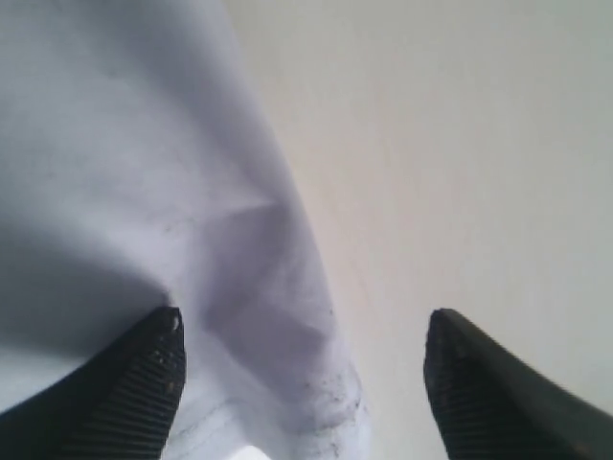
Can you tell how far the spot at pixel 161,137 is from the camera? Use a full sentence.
From the lens, the spot at pixel 161,137 is about 117 mm away.

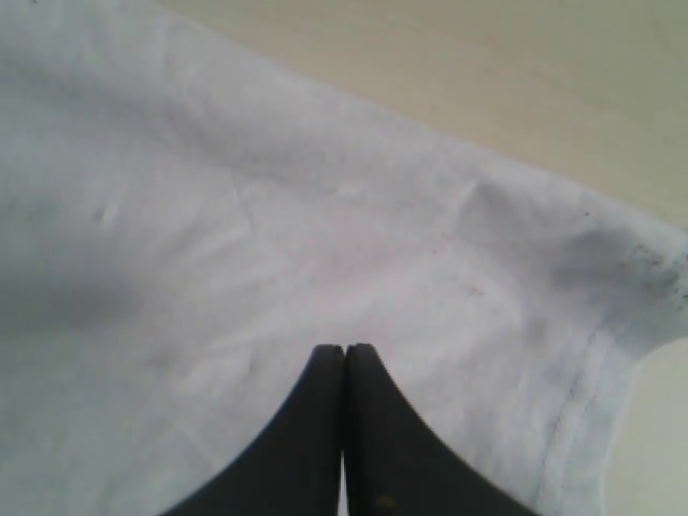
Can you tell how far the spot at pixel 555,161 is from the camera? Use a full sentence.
From the lens, the spot at pixel 555,161 is about 183 mm away.

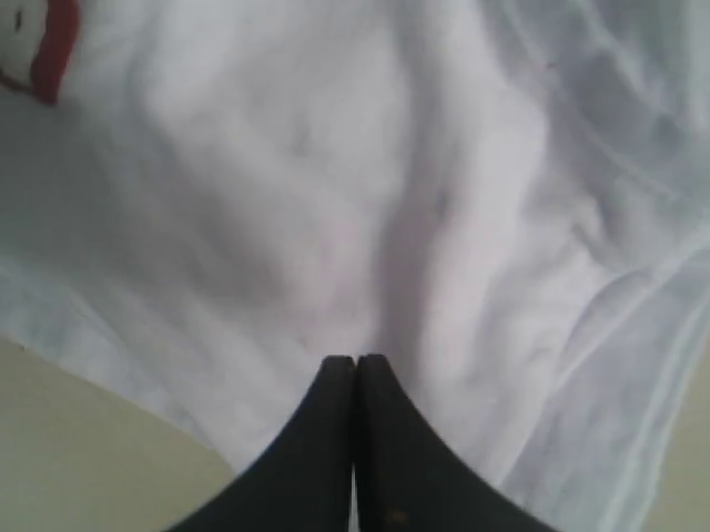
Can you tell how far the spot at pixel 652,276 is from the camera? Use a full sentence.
From the lens, the spot at pixel 652,276 is about 161 mm away.

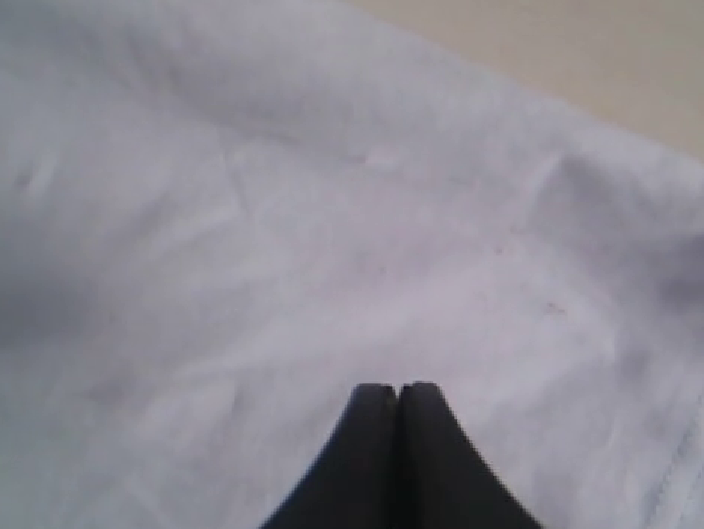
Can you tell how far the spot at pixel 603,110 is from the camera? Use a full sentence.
From the lens, the spot at pixel 603,110 is about 178 mm away.

